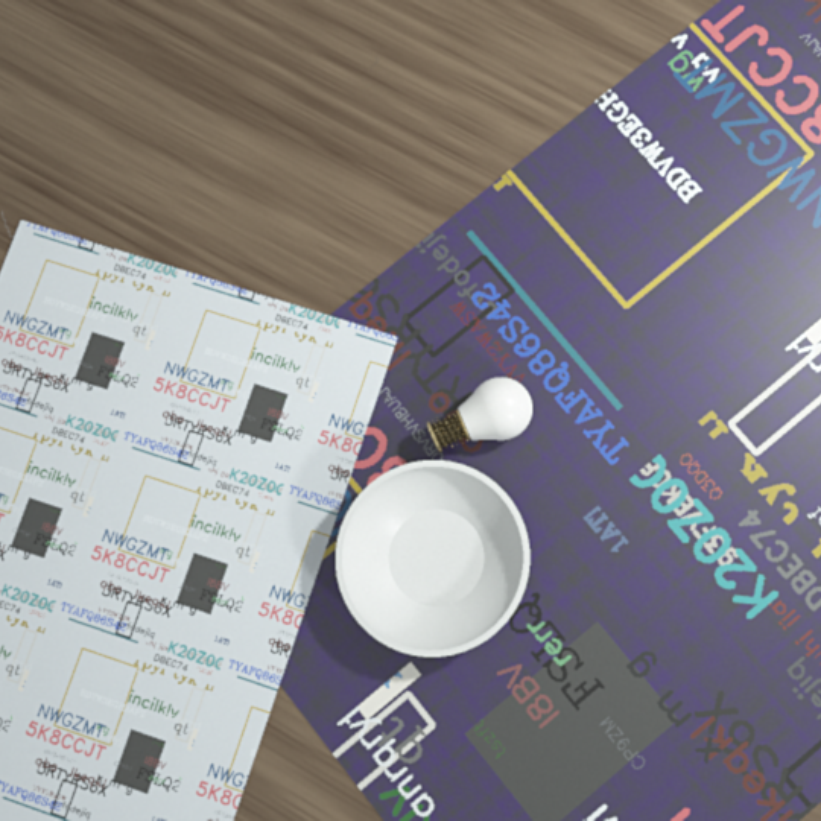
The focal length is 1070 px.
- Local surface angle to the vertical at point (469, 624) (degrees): 46
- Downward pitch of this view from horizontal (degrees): 79
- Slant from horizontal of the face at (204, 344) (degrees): 0
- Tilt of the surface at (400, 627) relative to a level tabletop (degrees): 46
